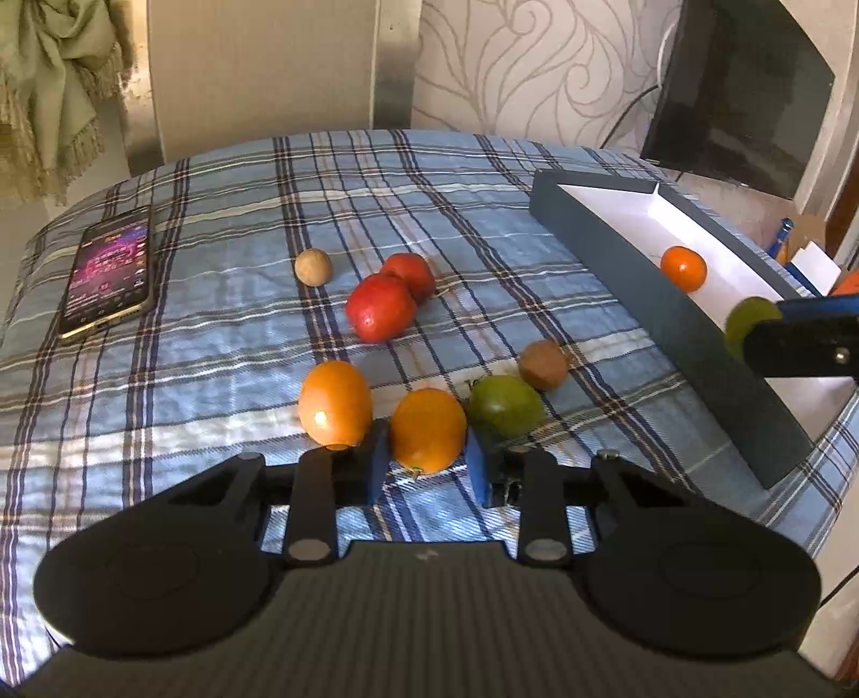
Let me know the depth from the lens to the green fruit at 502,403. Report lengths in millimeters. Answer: The camera sees the green fruit at 502,403 at a depth of 165 millimeters.
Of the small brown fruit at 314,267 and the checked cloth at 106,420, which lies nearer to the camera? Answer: Out of the small brown fruit at 314,267 and the checked cloth at 106,420, closest to the camera is the checked cloth.
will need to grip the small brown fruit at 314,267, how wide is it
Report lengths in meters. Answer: A gripper closing on the small brown fruit at 314,267 needs an opening of about 0.022 meters.
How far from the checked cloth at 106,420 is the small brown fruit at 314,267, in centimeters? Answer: The small brown fruit at 314,267 and the checked cloth at 106,420 are 14.9 centimeters apart.
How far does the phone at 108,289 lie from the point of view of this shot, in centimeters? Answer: Seen from the camera, the phone at 108,289 lies at a depth of 20.7 centimeters.
